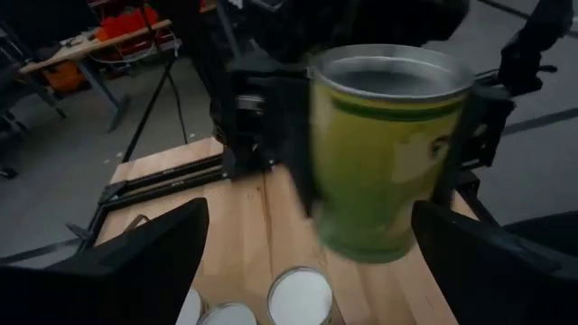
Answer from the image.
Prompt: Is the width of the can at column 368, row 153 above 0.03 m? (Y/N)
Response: Y

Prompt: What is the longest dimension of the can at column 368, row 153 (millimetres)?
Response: 116 mm

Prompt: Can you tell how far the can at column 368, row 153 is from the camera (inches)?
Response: 5.0 in

